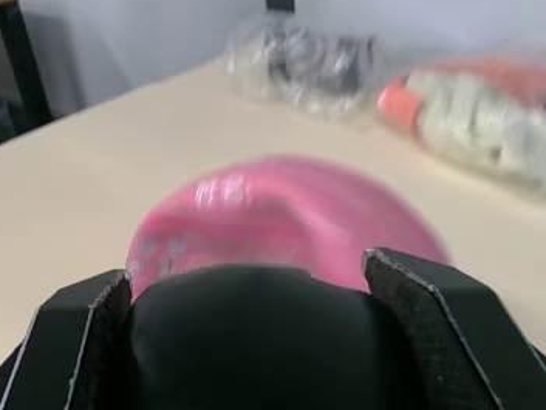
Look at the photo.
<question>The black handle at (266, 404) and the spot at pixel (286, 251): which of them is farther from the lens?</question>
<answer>The spot at pixel (286, 251)</answer>
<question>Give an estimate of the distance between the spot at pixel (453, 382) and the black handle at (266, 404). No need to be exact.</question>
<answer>~0.02 m</answer>
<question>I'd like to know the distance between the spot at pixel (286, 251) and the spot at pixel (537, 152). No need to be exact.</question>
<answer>~0.34 m</answer>
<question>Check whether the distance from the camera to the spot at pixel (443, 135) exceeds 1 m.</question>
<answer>No</answer>
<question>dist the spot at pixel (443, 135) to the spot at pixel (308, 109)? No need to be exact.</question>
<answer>~0.19 m</answer>
